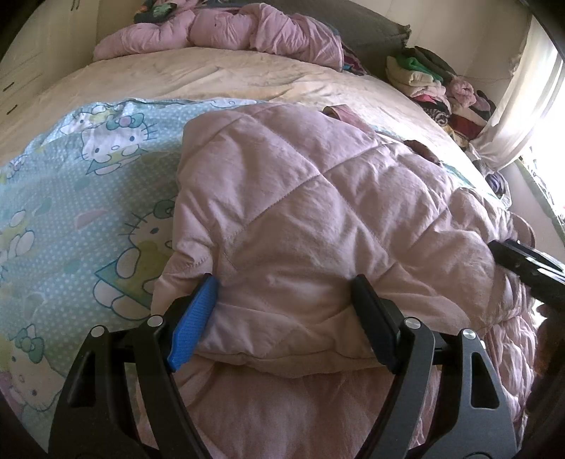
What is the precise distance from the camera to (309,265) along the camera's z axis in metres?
0.097

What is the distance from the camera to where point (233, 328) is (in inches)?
3.31

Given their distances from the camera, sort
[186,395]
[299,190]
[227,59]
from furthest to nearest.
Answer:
[227,59], [299,190], [186,395]

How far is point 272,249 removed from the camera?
10.0cm

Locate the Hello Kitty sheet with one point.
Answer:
(88,197)

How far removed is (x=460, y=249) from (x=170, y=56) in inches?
40.26

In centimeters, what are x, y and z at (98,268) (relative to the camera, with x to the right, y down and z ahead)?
(-13.3, 3.2, 11.3)

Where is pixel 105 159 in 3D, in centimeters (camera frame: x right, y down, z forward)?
(-19.9, -7.4, 17.6)

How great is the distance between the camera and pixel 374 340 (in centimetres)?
7.2

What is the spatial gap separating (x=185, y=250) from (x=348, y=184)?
98mm

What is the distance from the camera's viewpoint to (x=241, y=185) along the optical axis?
11.6 centimetres

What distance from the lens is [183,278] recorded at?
9.3 cm

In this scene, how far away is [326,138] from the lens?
14.0 cm

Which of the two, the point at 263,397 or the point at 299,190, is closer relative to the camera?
the point at 263,397

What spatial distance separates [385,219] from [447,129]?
170.1cm

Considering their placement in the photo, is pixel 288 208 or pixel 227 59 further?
pixel 227 59

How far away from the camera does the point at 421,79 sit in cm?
102.0

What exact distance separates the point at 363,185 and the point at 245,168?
72 millimetres
